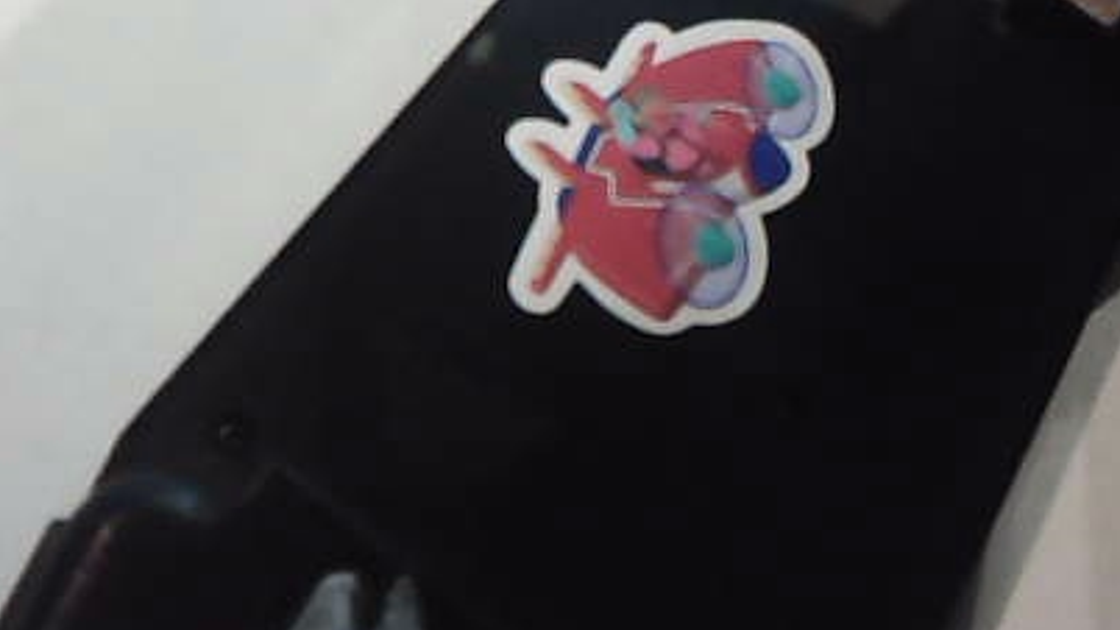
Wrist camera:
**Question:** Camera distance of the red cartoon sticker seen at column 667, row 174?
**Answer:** 0.141 m, roughly.

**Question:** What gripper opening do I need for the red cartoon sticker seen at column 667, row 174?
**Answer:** The red cartoon sticker seen at column 667, row 174: about 0.033 m.

